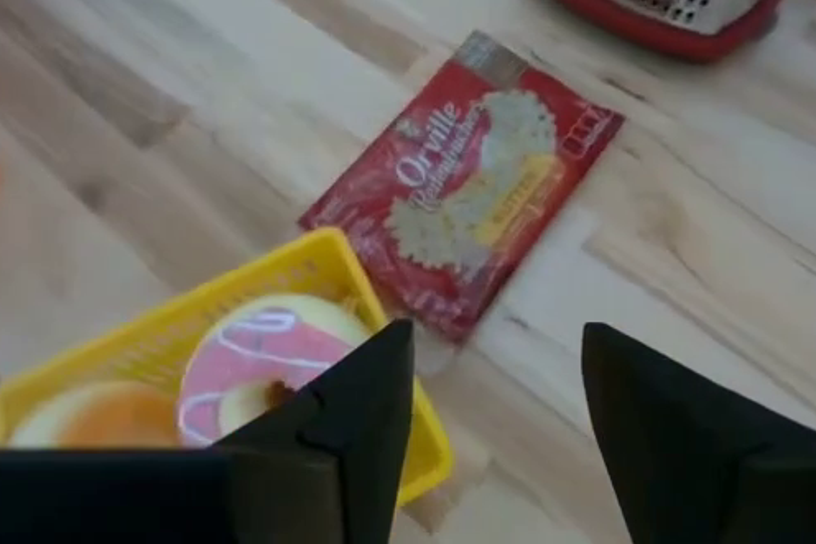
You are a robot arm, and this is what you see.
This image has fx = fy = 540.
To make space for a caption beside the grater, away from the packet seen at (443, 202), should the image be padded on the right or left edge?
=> Right.
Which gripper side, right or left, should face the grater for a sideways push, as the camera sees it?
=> Right.
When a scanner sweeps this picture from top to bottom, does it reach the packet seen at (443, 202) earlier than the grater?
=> No.
